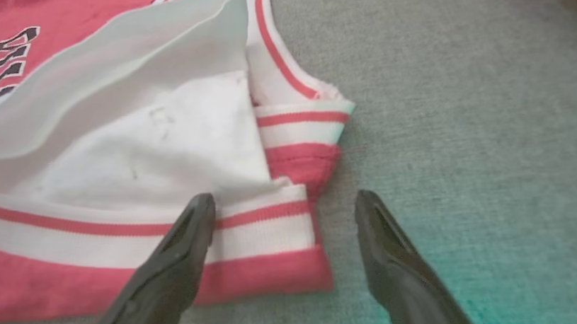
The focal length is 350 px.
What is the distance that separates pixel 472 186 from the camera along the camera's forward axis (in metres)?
0.104

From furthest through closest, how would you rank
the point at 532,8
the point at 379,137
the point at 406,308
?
the point at 532,8, the point at 379,137, the point at 406,308

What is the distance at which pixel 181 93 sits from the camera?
119 millimetres

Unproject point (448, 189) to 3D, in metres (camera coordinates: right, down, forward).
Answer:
(0.048, 0.008, 0.104)

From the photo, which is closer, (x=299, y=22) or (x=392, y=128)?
(x=392, y=128)

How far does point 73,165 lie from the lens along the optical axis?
0.111m

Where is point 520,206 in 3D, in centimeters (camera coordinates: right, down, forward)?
(6.5, 1.3, 9.8)

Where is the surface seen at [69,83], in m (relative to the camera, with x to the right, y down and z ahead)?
(-0.074, -0.026, 0.116)

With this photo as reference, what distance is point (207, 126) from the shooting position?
10.7cm

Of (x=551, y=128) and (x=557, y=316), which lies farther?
(x=551, y=128)

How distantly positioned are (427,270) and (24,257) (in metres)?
0.115

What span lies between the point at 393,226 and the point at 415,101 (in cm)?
5.4

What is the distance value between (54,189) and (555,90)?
16.8 cm

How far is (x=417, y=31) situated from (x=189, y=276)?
0.127 m

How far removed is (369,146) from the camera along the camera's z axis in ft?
0.384

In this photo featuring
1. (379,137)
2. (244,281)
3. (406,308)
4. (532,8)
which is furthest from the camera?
(532,8)

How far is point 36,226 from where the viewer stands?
106 millimetres

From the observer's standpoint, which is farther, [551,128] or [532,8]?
[532,8]

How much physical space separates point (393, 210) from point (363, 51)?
70 millimetres

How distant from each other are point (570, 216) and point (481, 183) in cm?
2.3

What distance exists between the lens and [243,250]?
0.310 feet

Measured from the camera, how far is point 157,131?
0.354ft

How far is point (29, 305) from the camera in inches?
3.88
